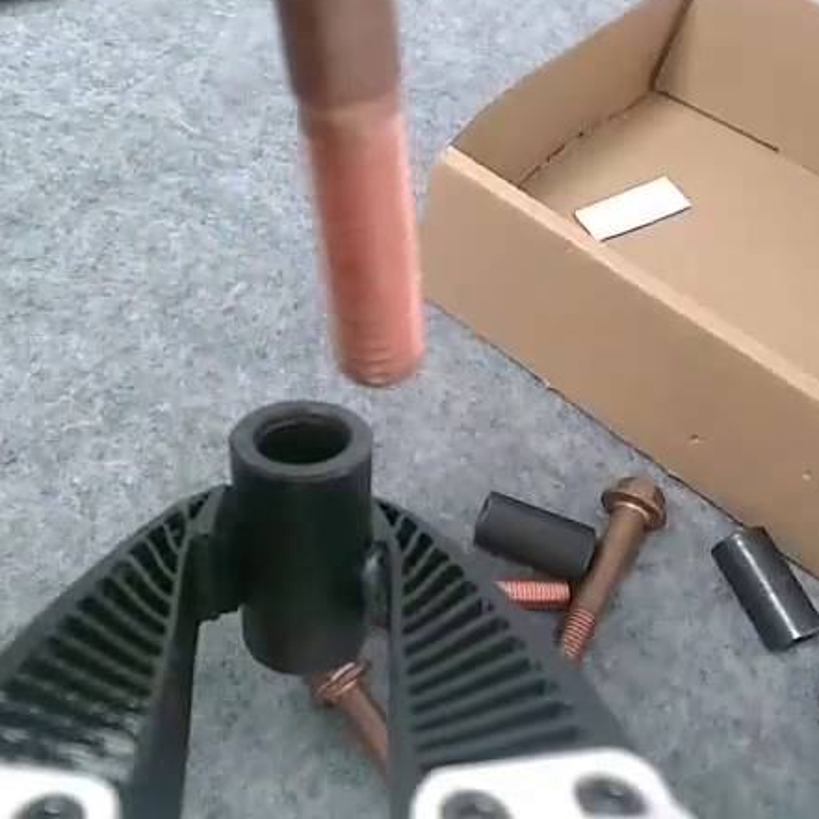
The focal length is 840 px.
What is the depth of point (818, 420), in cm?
24.1
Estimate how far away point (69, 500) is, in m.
0.27
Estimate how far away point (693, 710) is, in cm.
24.6
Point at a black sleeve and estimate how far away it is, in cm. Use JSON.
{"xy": [298, 526], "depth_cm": 11.6}
